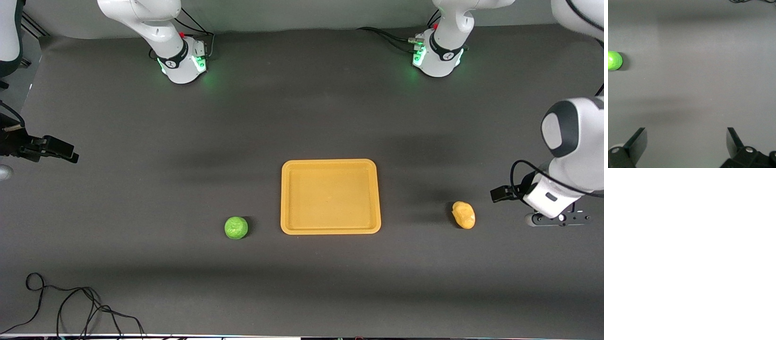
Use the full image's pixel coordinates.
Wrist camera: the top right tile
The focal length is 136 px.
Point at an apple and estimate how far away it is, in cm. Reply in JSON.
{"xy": [610, 60], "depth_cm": 48.9}
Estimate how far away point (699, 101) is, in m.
0.582
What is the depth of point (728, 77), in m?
0.563
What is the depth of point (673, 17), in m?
0.521
